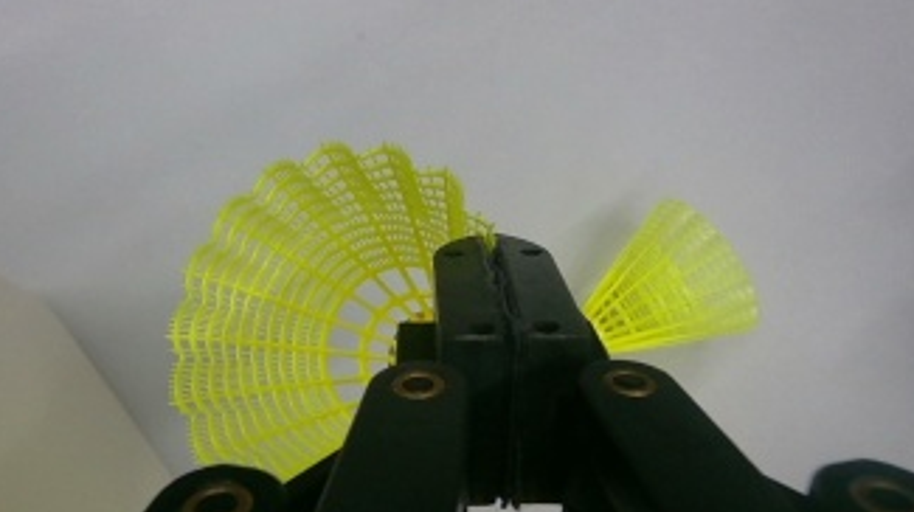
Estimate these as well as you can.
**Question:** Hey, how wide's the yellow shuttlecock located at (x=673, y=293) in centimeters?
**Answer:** 5.7 cm.

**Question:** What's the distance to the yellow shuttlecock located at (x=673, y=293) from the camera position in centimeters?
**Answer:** 23.8 cm.

